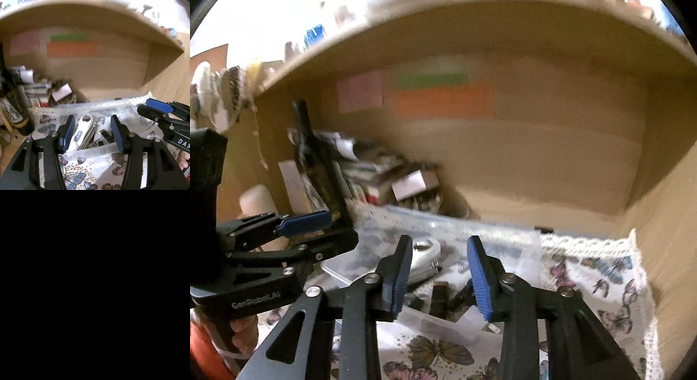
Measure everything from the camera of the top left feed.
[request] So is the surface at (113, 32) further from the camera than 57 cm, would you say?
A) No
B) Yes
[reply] A
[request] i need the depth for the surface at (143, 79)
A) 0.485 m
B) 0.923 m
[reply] A
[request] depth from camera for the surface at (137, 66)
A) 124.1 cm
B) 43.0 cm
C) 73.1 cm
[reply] B
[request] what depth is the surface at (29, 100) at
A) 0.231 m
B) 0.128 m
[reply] A
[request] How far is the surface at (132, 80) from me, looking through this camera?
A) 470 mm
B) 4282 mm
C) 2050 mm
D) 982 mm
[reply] A
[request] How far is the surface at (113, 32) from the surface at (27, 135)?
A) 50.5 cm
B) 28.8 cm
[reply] A
